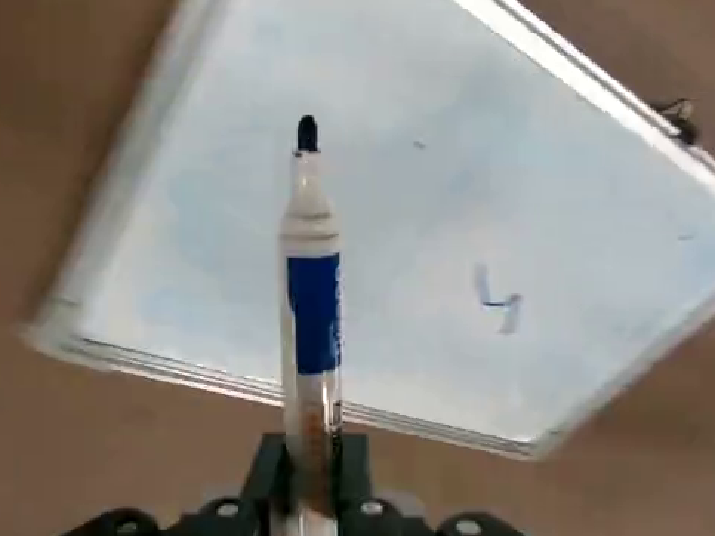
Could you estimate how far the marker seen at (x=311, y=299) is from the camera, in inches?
about 4.9 in
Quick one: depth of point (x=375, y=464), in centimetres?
about 51.0 cm
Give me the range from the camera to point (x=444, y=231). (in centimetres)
about 35.2 cm
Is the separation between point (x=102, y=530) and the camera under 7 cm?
no
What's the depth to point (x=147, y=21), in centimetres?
about 25.2 cm
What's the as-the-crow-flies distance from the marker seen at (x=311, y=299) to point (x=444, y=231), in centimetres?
about 23.7 cm
